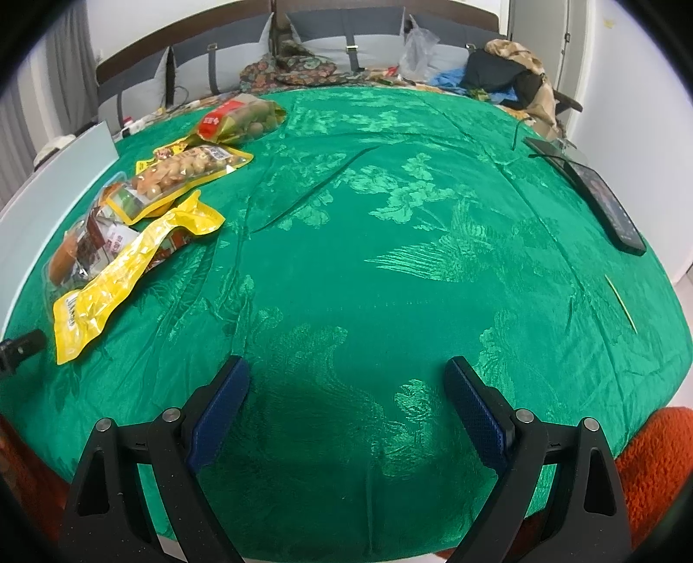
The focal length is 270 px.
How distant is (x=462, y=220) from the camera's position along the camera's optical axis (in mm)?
180

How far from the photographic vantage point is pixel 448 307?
13.6 cm

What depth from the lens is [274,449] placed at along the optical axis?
95mm

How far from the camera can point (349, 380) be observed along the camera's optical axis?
0.376ft

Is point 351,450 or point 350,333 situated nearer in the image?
point 351,450

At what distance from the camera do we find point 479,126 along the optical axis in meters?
0.333

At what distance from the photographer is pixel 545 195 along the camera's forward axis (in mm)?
211

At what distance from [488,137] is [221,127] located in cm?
35.4

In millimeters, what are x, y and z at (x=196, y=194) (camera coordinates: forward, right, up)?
(178, -114, 73)

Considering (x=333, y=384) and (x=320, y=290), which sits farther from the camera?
(x=320, y=290)

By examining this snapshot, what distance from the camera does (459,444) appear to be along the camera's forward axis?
0.094 meters

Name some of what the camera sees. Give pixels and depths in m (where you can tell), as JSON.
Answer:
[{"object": "yellow packet", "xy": [126, 277], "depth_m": 0.135}, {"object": "nut bag", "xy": [182, 171], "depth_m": 0.202}, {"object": "red-labelled bag", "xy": [238, 118], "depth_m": 0.247}, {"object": "dark phone", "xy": [602, 201]}]

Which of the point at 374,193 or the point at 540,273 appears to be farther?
the point at 374,193

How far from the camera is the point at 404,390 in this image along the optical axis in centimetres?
11.1

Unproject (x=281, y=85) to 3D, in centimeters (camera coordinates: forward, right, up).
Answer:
(82.0, -24.3, 80.2)

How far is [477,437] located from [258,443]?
0.087 m

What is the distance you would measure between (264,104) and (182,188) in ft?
0.535

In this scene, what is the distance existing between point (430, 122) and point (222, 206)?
0.312 metres
